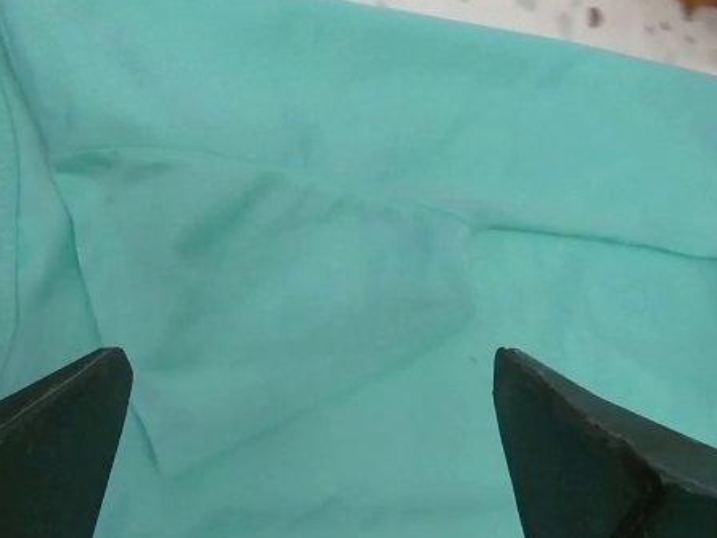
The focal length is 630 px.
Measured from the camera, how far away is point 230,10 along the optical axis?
0.274m

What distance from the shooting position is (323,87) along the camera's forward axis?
0.287 meters

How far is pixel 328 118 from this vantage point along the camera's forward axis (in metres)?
0.287

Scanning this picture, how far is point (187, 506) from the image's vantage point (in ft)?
0.839

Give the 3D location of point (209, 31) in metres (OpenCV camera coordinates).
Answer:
(-0.065, -0.104, 0.271)

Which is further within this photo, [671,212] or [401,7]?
[671,212]

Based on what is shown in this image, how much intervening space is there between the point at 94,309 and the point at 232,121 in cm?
9.8

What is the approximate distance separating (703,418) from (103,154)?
339 mm

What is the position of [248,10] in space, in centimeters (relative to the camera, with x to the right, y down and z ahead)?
(-5.0, -11.6, 27.7)

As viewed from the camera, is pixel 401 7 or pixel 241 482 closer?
pixel 241 482

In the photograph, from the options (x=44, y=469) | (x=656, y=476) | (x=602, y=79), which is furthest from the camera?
(x=602, y=79)

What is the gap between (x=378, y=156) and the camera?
0.294 metres

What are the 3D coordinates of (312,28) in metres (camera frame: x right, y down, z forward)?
(-0.021, -0.112, 0.287)

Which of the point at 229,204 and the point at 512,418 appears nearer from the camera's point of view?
the point at 512,418

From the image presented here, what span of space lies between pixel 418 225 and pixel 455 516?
138 mm

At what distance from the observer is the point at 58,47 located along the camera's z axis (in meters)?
0.249

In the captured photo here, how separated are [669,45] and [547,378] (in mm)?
319

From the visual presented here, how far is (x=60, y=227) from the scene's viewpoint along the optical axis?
9.66 inches

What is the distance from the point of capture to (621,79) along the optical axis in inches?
13.68

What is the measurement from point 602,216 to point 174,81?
0.227 metres

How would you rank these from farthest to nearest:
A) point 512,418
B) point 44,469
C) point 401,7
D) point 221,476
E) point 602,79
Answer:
point 602,79 → point 401,7 → point 221,476 → point 512,418 → point 44,469

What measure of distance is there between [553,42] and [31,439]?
1.045 feet

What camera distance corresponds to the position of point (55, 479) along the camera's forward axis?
10.8 cm
